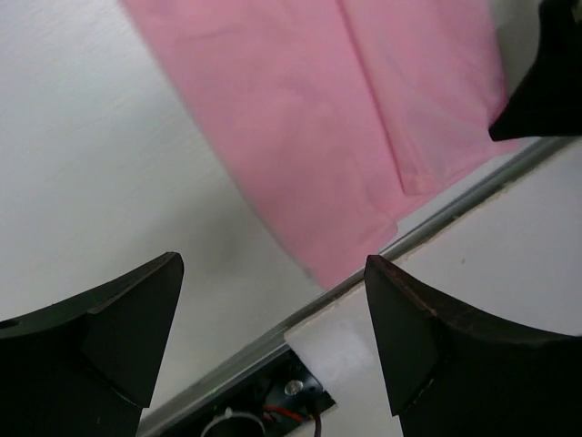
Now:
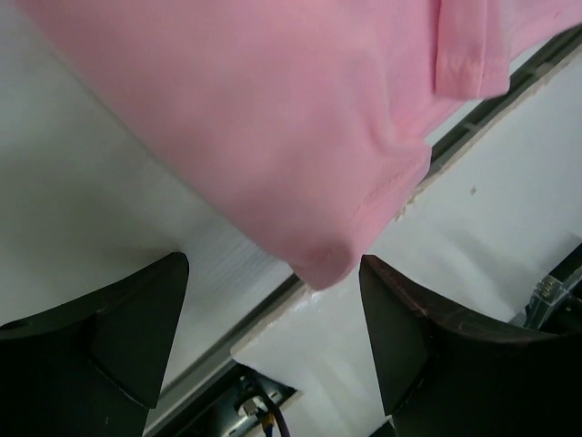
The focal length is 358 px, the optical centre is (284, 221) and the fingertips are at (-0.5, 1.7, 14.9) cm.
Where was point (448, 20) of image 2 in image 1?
[398, 155]
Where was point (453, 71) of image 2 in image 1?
[409, 181]
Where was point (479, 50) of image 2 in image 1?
[417, 170]
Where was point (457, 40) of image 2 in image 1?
[406, 165]
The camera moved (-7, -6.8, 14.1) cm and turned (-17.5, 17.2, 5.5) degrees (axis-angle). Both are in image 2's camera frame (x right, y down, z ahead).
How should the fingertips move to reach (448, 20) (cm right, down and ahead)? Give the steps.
Same point in image 1: (398, 155)
Lens distortion: small
Without the rotation = (398, 155) rotated by (17.5, -17.2, -5.5) degrees = (280, 30)
Shift in x = 280 - 448 = -168 px
Pixels from centre = 280 - 284 = -4 px
Depth = (focal length · move right - pixels from centre · move ahead) / shift = (358 · (-7) - (-4) · 14.1) / (-168) = (-2506 - (-56.4)) / (-168) = -2449.6 / (-168) = 14.6 cm
Right of the camera ≈ 6.8 cm
Down from the camera ≈ -8.3 cm
Offset = (right, down, depth) - fingertips = (6.8, -8.3, 14.6) - (-0.5, 1.7, 14.9) = (7.3, -10.0, -0.3) cm
Between the fingers? no
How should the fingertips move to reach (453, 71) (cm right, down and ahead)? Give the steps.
Same point in image 1: (409, 181)
Lens distortion: small
Without the rotation = (409, 181) rotated by (17.5, -17.2, -5.5) degrees = (292, 60)
Shift in x = 292 - 453 = -161 px
Pixels from centre = 292 - 284 = 8 px
Depth = (focal length · move right - pixels from centre · move ahead) / shift = (358 · (-7) - 8 · 14.1) / (-161) = (-2506 - 112.8) / (-161) = -2618.8 / (-161) = 16.3 cm
Right of the camera = (x - centre x) · depth / focal length = (453 - 284) · 16.3 / 358 = 7.7 cm
Down from the camera = (y - centre y) · depth / focal length = (71 - 221) · 16.3 / 358 = -6.8 cm
Offset = (right, down, depth) - fingertips = (7.7, -6.8, 16.3) - (-0.5, 1.7, 14.9) = (8.2, -8.5, 1.4) cm
Between the fingers? no
